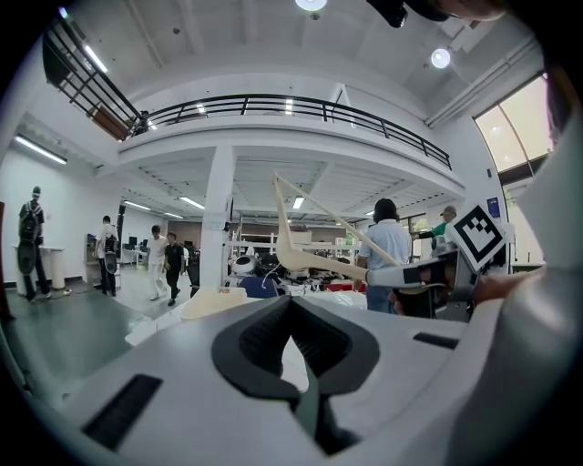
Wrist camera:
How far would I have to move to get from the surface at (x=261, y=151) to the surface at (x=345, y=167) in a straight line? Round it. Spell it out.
One hundred fifty-nine centimetres.
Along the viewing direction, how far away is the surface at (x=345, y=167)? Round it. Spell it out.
Two hundred thirty-six centimetres.
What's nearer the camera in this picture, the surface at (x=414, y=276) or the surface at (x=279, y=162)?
The surface at (x=414, y=276).
